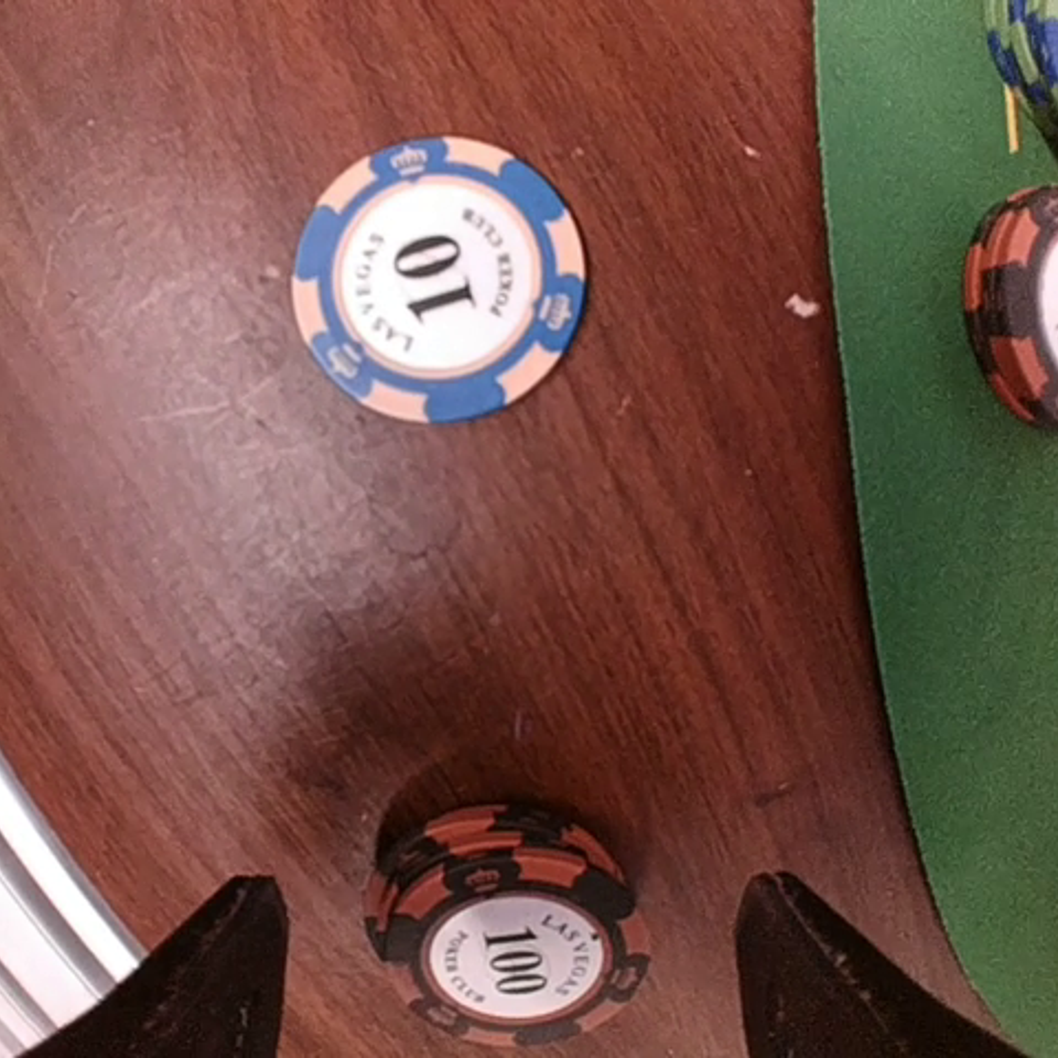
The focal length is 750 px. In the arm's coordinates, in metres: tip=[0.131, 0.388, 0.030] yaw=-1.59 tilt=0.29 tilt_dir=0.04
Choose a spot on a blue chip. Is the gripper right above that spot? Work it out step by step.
Blue chip: pixel (441, 265)
Where the gripper would land: (512, 912)
Offset right in the image ~ -0.008 m
Offset up in the image ~ 0.088 m
Image right, in the arm's axes = (cos(yaw), sin(yaw)) = (cos(-1.59), sin(-1.59)) = (-0.019, -1.000)
Image up, in the arm's axes = (-sin(yaw), cos(yaw)) = (1.000, -0.019)
Move = offset right * image right + offset up * image up = -0.008 * (-0.019, -1.000) + 0.088 * (1.000, -0.019) = (0.088, 0.006) m
Goal = tip + move = (0.131, 0.388) + (0.088, 0.006) = (0.219, 0.394) m
Distance to move = sqrt(0.088**2 + 0.006**2) = 0.088 m
Lined up (within 0.02 m)? 0.088 >= 0.02, so no
